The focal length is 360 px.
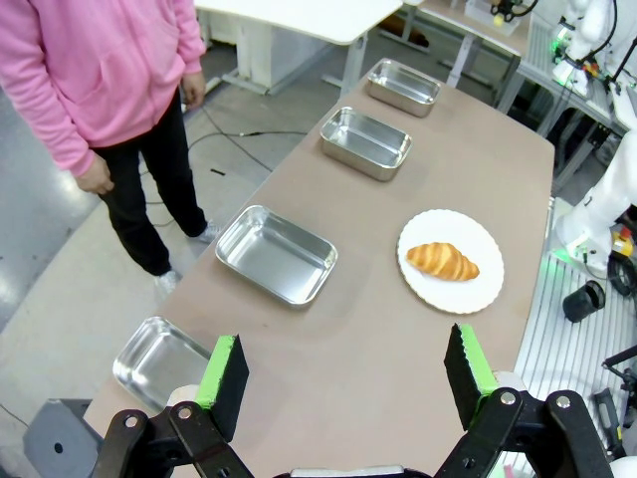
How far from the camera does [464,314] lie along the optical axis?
0.618m

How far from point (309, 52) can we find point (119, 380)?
236.1 cm

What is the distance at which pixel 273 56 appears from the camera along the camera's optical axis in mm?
1948

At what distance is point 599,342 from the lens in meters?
0.769

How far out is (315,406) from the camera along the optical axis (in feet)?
1.705

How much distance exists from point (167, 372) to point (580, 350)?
0.969 meters

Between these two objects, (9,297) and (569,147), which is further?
(569,147)

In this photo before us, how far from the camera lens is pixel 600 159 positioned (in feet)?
7.574

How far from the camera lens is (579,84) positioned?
4.026 feet

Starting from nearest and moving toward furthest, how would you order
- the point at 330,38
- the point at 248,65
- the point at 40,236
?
the point at 330,38 < the point at 40,236 < the point at 248,65

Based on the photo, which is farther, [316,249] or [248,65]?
[248,65]

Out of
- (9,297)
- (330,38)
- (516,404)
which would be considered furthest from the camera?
(9,297)

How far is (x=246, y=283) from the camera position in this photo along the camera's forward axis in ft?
2.009

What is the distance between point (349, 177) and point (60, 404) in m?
1.067

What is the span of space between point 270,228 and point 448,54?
9.394 feet

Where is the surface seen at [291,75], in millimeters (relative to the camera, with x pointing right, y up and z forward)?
(-184, 1130, 2233)

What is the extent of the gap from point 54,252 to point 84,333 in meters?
0.506

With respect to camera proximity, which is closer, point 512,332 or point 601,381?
point 512,332

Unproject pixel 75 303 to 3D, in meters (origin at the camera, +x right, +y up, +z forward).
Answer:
(-1.161, -0.280, 1.436)

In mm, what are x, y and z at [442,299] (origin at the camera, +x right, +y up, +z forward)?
(222, -98, 619)

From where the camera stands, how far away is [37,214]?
1623 mm

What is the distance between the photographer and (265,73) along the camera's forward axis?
6.728 ft

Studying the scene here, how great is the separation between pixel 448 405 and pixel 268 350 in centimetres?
31.4
